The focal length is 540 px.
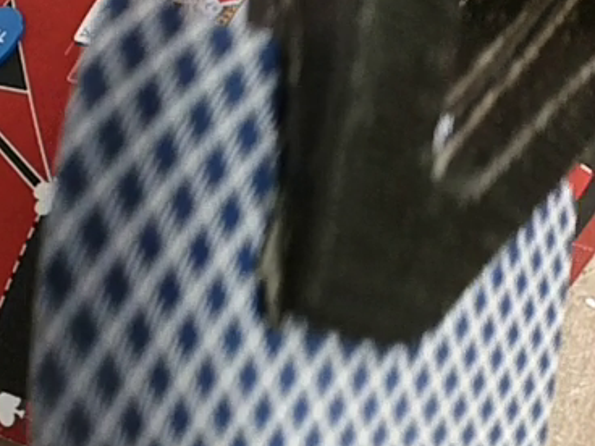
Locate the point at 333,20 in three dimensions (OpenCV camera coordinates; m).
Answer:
(0.002, -0.015, 0.039)

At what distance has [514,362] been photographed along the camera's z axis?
0.200 feet

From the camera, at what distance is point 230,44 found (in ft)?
0.135

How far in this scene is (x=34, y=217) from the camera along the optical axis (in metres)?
0.212

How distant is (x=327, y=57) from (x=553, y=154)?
2.5 centimetres

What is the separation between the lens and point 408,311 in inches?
1.89

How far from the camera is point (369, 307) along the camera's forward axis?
0.152 feet

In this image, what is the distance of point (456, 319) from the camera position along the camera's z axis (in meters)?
0.055

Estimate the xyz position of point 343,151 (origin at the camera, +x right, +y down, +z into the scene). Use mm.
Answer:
(3, -5, 40)

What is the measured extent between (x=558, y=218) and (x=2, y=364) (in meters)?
0.202

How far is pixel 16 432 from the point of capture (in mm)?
177

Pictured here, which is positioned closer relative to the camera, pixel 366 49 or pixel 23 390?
pixel 366 49

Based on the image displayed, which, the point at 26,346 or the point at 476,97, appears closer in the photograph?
the point at 476,97

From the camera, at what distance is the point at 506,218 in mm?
49

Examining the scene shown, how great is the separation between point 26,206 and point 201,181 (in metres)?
0.204

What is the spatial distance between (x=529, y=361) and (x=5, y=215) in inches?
8.58

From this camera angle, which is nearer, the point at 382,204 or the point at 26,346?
the point at 382,204

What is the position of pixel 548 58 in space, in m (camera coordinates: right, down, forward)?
(0.025, -0.017, 0.050)

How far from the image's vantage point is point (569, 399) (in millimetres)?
172
